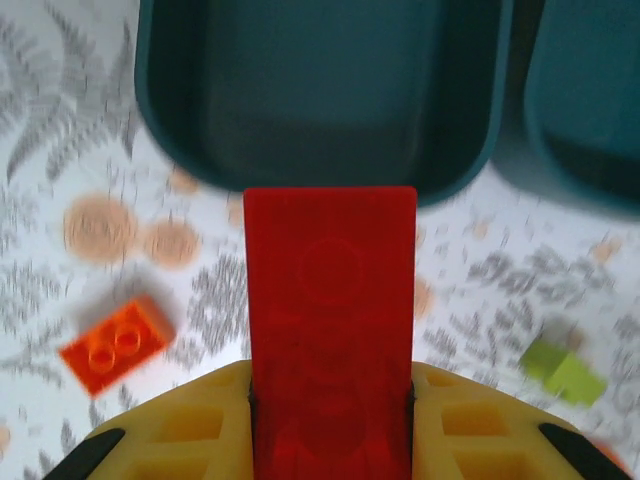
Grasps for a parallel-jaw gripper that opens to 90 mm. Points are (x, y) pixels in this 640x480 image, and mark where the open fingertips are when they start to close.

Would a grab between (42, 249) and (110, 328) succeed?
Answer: No

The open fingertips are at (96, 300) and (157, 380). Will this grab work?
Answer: Yes

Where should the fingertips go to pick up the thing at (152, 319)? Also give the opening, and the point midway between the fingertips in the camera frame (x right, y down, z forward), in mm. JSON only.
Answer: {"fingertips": [[98, 302], [154, 377]], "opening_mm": 53, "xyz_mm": [-112, 57, 220]}

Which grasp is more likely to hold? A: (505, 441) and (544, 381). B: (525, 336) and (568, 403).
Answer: B

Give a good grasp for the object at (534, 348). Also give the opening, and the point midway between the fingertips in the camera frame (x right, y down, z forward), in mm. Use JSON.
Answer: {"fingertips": [[527, 397], [571, 341]], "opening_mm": 46, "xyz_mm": [146, 83, 248]}

